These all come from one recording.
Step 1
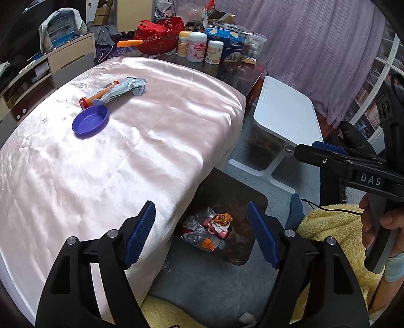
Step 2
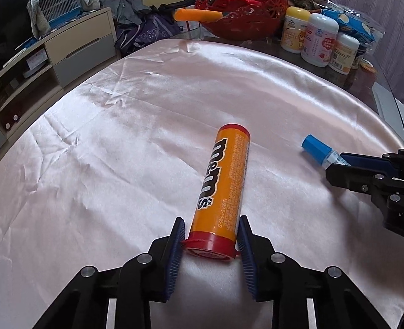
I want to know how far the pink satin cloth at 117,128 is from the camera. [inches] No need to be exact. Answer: 7 in
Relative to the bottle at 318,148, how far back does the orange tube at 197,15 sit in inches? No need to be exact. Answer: 5 in
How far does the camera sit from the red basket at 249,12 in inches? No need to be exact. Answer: 10 in
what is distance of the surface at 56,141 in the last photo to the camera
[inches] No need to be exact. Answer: 7 in
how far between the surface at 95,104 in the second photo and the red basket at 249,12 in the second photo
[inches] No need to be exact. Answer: 11 in
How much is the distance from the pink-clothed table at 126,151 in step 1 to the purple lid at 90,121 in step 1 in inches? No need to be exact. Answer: 5 in
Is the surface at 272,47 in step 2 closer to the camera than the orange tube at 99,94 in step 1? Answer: nope
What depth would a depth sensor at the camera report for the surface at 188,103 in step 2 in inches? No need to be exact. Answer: 8 in
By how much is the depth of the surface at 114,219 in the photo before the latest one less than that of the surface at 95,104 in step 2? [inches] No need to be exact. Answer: 3 in
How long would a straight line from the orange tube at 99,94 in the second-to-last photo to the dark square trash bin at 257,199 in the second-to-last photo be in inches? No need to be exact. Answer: 18 in
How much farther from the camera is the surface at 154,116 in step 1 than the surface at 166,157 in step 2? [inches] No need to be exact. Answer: 4 in
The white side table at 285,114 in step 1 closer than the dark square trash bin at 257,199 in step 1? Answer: nope
